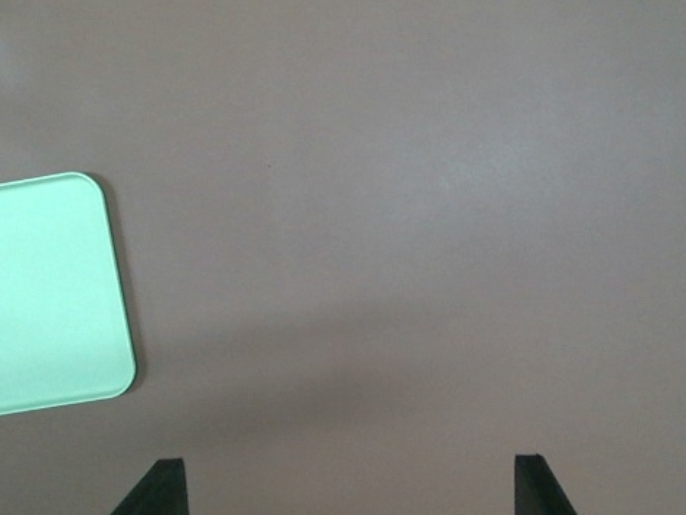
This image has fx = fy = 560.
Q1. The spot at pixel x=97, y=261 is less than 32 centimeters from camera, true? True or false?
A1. False

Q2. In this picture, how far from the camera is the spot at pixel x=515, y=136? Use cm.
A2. About 61.8 centimeters

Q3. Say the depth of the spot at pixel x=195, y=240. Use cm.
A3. About 66.2 centimeters

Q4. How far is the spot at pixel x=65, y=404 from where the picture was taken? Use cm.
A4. About 68.3 centimeters

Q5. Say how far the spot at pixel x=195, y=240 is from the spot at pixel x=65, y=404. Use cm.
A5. About 25.1 centimeters

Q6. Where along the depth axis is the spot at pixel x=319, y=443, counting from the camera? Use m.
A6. About 0.658 meters

